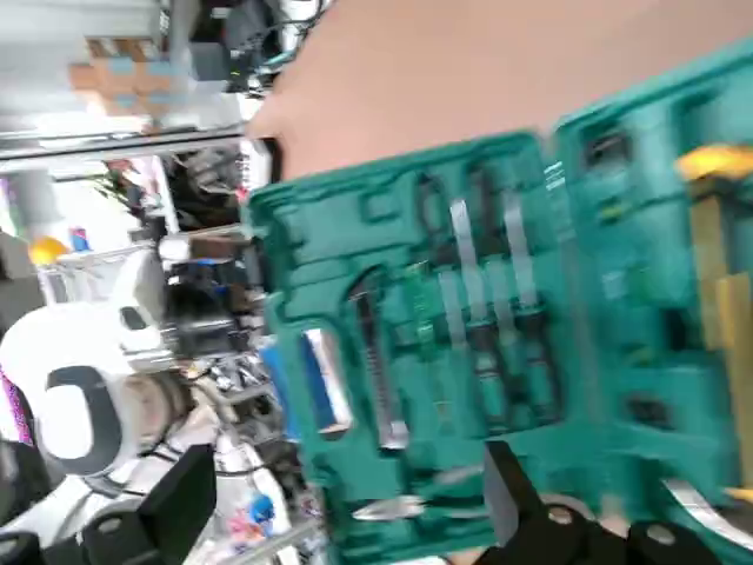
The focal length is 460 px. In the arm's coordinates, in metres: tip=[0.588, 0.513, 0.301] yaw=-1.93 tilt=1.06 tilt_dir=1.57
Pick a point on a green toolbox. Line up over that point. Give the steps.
Green toolbox: pixel (500, 288)
Where the gripper would land: (712, 288)
Offset right in the picture ≈ -0.107 m
Offset up in the picture ≈ -0.027 m
Picture right, in the arm's axes = (cos(yaw), sin(yaw)) = (cos(-1.93), sin(-1.93)) = (-0.352, -0.936)
Picture up, in the arm's axes = (-sin(yaw), cos(yaw)) = (0.936, -0.352)
Move = offset right · picture right + offset up · picture up = -0.107 · (-0.352, -0.936) + (-0.027) · (0.936, -0.352) = (0.012, 0.110) m
New position = tip + move = (0.588, 0.513) + (0.012, 0.110) = (0.600, 0.623) m
Distance to move = √(0.012² + 0.110²) = 0.111 m
Lined up before the move (within 0.02 m)? 0.111 ≥ 0.02, so no
